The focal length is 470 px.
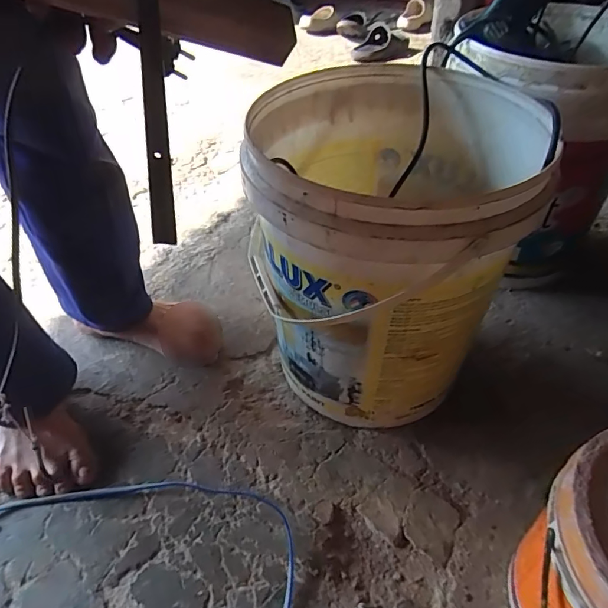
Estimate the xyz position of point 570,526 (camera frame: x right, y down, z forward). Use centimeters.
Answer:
(20.1, 16.8, 35.2)

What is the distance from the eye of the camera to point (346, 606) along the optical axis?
1.592 ft

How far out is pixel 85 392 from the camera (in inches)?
26.55

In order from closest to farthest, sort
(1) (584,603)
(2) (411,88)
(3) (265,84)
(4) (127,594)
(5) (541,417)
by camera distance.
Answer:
1. (1) (584,603)
2. (4) (127,594)
3. (2) (411,88)
4. (5) (541,417)
5. (3) (265,84)

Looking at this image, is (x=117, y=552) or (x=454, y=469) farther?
(x=454, y=469)

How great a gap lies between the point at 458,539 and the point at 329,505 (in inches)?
5.81

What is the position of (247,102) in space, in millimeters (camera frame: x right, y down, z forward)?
(-187, -661, 1528)

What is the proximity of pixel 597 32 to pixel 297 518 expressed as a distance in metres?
0.841

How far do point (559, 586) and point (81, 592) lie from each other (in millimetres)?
464

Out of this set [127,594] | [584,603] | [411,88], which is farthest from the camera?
[411,88]

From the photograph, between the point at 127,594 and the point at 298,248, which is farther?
the point at 127,594

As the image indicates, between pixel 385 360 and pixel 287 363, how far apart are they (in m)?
0.168

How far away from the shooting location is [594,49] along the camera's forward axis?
733 millimetres

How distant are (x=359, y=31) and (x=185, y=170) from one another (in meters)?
1.022

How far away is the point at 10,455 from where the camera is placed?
58.0 cm

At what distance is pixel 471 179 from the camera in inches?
23.29

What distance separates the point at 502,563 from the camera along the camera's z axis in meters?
0.505

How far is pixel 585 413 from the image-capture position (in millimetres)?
656

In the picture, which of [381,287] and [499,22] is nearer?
[381,287]

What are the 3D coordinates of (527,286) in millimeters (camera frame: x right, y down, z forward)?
(383, -30, 799)

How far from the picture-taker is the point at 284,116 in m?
0.550

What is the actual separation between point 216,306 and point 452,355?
0.414 m

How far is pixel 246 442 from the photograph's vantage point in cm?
61.0
